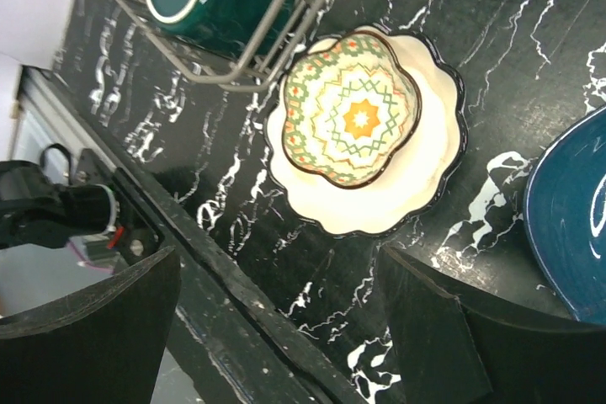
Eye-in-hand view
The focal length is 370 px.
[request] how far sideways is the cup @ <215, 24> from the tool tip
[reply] left 1.6 inches
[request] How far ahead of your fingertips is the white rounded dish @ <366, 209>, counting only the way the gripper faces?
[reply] 2.6 inches
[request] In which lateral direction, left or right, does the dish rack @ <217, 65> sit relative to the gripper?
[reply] left
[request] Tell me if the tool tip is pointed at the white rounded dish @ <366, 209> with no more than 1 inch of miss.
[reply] nope
